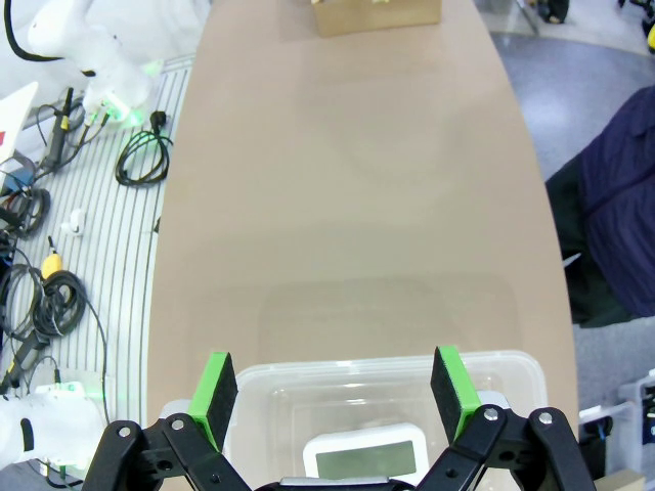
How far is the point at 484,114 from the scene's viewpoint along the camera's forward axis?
1.769 feet

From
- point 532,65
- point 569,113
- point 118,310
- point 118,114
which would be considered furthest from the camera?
point 532,65

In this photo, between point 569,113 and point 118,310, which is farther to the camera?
point 569,113

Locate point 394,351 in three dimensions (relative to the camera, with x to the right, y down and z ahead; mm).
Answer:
(83, 122, 449)

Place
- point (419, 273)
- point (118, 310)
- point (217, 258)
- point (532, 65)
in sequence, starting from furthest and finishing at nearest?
point (532, 65), point (118, 310), point (217, 258), point (419, 273)

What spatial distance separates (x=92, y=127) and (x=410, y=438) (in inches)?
38.12

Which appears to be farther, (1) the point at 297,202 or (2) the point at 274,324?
(1) the point at 297,202

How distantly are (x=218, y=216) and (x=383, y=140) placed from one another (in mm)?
274

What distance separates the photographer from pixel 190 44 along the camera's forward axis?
180.2cm

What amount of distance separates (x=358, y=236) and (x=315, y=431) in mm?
262

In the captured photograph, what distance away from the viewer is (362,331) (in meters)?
0.462

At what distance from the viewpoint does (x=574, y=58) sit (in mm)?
1657

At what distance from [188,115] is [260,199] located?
24.8cm

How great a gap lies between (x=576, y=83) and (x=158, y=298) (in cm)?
221.8

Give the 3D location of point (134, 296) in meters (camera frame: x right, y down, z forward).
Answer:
(-0.384, 0.085, 0.670)

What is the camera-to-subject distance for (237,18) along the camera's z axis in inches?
27.56

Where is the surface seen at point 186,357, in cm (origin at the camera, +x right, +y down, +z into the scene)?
(-19.7, 14.5, 48.2)

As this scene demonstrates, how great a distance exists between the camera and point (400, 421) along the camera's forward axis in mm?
425

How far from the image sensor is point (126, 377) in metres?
0.619

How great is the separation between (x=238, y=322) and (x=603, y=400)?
1.434 metres

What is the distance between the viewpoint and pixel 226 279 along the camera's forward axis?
0.509m

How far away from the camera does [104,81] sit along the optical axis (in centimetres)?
71.5

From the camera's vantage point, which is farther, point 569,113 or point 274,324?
point 569,113
